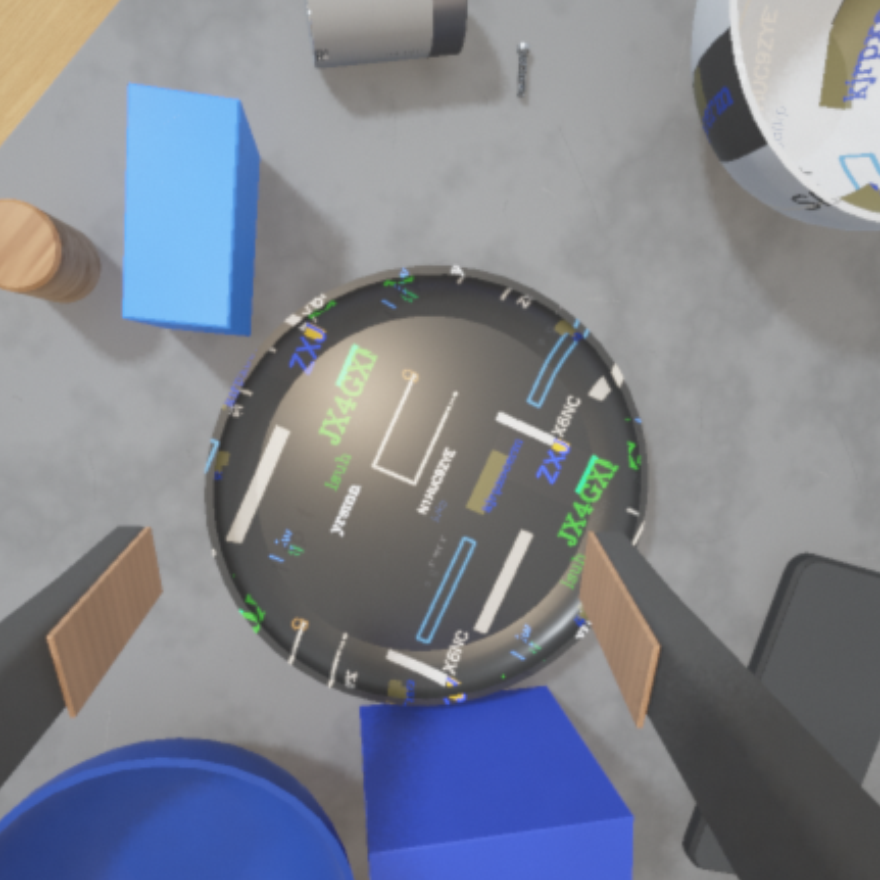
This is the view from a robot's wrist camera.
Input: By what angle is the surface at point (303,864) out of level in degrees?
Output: 42
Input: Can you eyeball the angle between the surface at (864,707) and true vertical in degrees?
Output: 90
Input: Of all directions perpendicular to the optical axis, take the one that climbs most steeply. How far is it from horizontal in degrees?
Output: 13
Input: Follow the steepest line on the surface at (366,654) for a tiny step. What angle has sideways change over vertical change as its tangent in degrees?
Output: 67
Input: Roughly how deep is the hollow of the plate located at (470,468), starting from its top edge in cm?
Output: 1.2
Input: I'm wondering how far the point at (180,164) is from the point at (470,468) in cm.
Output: 13.9
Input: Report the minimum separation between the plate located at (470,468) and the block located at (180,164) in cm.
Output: 0.6
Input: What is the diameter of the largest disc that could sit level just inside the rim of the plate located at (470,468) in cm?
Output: 16.0
